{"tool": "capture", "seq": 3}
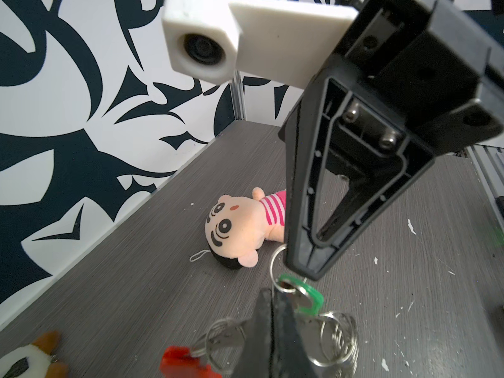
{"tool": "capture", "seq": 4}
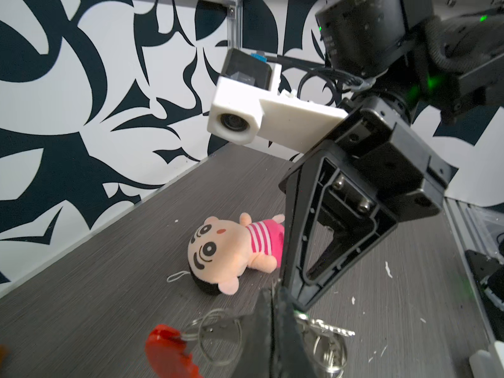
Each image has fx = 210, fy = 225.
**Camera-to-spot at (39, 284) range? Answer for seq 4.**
Approximately 384 mm

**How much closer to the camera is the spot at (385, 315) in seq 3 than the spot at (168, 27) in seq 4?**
205 mm

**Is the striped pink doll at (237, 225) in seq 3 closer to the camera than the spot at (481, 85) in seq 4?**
No

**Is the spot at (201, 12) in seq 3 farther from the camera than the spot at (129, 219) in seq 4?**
No

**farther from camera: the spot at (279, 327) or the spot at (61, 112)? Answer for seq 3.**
The spot at (61, 112)

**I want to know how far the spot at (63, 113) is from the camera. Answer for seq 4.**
Approximately 393 mm

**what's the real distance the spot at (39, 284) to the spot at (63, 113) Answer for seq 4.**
Approximately 267 mm

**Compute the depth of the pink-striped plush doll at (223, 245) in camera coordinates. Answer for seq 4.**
Approximately 339 mm

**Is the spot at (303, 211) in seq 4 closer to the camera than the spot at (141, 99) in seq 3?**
Yes

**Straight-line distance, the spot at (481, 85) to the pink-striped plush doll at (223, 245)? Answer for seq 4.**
Approximately 327 mm

